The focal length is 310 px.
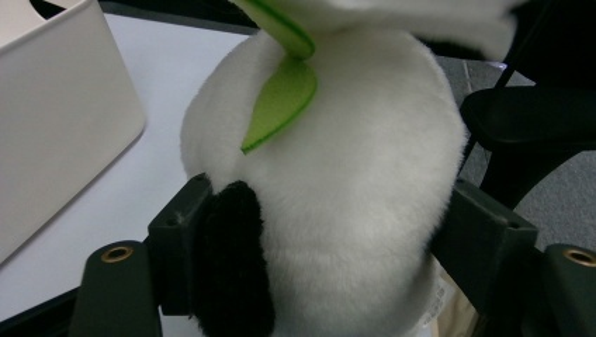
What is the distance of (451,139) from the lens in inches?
3.64

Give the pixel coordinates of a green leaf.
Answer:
[281,106]

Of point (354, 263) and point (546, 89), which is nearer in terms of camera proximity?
point (354, 263)

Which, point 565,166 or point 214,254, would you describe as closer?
point 214,254

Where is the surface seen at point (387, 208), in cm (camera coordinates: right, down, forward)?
(2.2, 1.0, 7.4)

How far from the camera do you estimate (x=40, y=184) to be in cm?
24.6

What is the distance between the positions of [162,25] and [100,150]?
0.262 metres

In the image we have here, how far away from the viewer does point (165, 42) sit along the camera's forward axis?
17.12 inches

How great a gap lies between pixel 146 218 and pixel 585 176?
5.349 feet

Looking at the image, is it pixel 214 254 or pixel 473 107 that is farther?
pixel 473 107

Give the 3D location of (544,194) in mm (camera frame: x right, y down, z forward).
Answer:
(959, 100, 1176)

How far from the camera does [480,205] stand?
0.073m

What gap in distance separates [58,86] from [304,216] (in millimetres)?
248

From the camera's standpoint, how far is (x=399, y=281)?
77mm

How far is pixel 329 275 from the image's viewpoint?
73 mm

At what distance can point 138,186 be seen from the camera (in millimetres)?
301

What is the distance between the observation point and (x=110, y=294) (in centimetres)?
5.4

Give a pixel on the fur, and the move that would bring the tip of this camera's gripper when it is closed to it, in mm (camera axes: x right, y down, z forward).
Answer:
[338,183], offset (0, -4, -39)

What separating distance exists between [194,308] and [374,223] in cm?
4.9
